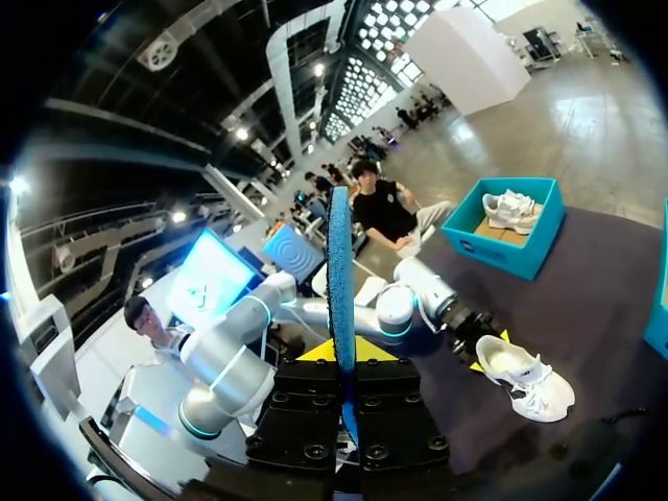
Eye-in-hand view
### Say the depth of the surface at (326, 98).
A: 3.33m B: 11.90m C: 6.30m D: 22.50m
C

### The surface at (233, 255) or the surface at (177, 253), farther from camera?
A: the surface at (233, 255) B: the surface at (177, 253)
B

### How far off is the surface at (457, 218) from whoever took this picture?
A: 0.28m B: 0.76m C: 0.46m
B

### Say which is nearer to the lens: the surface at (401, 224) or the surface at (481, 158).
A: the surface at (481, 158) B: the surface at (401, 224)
B

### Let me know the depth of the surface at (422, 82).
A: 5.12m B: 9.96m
A

